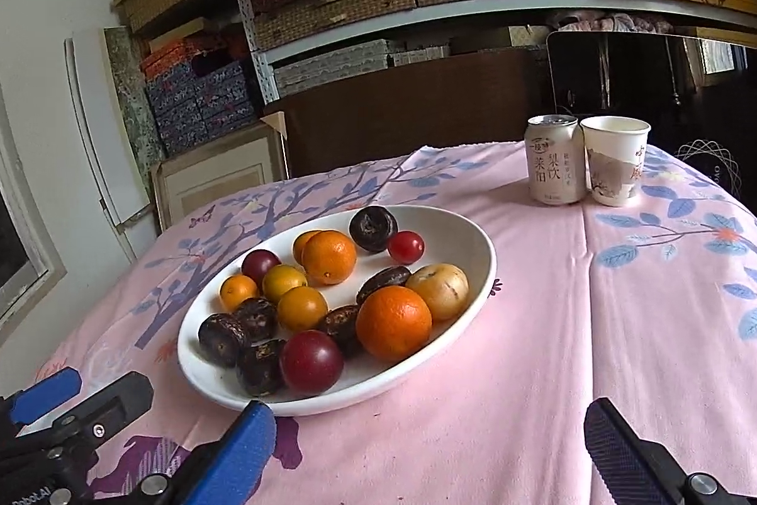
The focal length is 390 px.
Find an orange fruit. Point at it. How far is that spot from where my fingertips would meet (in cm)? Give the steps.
Where the fingertips would meet: pixel (434, 401), depth: about 12.9 cm
Orange fruit: pixel (395, 318), depth: about 21.6 cm
Forward = object depth - fingertip depth = 21.6 - 12.9 = 8.7 cm
Right of the fingertips: about -2.1 cm
Down from the fingertips: about -2.3 cm
Straight-line distance = sqrt(forward^2 + right^2 + down^2) = sqrt(8.7^2 + (-2.1)^2 + (-2.3)^2) = 9.2 cm
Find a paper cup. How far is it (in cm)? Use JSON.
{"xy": [615, 139], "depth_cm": 31.8}
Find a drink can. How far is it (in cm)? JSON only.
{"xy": [555, 150], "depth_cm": 35.8}
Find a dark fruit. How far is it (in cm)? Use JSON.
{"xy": [311, 361], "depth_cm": 21.0}
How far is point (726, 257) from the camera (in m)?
0.247
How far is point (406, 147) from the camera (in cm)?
115.6
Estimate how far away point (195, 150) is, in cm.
118.8
